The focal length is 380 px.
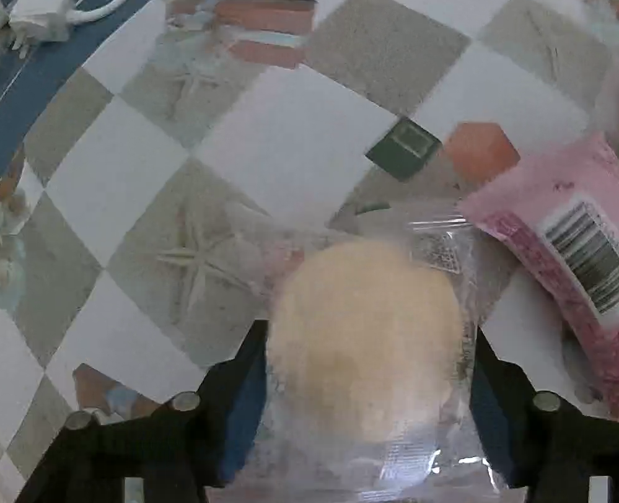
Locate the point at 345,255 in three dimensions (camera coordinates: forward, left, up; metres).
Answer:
(0.105, -0.010, -0.001)

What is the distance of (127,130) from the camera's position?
16.1cm

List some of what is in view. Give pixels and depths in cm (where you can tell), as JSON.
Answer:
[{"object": "clear wrapper", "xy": [364, 332]}, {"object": "checkered tablecloth", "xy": [253, 66], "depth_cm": 15.8}]

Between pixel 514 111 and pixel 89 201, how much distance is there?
19.3cm

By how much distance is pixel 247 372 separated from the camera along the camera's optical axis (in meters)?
0.09

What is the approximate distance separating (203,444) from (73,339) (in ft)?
0.35

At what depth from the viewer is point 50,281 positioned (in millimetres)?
150

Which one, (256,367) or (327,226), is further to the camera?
(327,226)

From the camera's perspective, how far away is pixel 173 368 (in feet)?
0.43

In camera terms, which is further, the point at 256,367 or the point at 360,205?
the point at 360,205

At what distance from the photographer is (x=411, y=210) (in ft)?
0.43

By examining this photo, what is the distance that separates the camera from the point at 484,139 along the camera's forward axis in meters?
0.14

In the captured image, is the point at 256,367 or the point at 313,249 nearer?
the point at 256,367

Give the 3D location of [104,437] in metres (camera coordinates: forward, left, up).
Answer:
(0.069, 0.047, -0.042)

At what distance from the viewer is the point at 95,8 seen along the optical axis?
19.5cm

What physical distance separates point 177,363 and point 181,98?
0.378ft

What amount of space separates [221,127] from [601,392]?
187 millimetres

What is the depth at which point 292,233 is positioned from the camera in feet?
0.45
